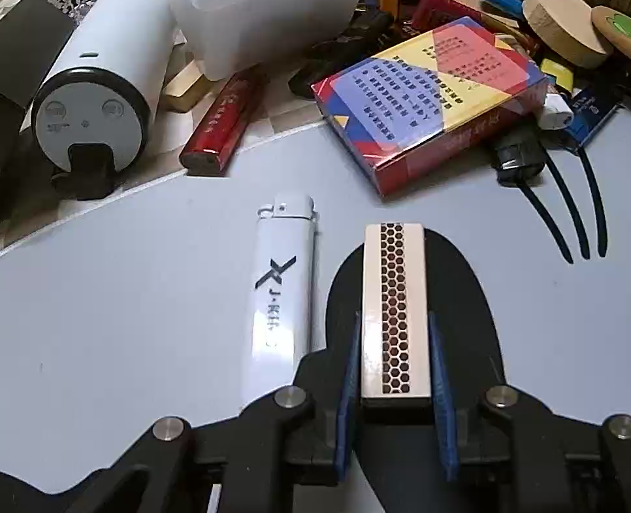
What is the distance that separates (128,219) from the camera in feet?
0.530

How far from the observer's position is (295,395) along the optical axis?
81 millimetres

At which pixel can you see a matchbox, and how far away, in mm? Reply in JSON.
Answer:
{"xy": [396, 314], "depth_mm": 108}

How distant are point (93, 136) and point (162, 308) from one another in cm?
8.8

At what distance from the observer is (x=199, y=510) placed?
0.218 feet

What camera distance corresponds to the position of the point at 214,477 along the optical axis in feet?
0.232

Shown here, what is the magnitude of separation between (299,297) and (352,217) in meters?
0.041

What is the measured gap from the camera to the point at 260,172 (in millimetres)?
166

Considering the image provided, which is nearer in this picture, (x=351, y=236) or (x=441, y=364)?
(x=441, y=364)

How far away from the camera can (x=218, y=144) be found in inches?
6.49

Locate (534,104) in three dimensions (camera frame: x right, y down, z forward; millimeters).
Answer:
(93, -66, 146)

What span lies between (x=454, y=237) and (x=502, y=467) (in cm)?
9.4

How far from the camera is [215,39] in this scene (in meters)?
0.162

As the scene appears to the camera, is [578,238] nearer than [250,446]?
No

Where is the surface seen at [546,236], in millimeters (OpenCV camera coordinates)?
(88, -7, 136)

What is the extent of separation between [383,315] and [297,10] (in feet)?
0.492

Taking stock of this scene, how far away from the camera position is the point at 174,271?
0.476 feet
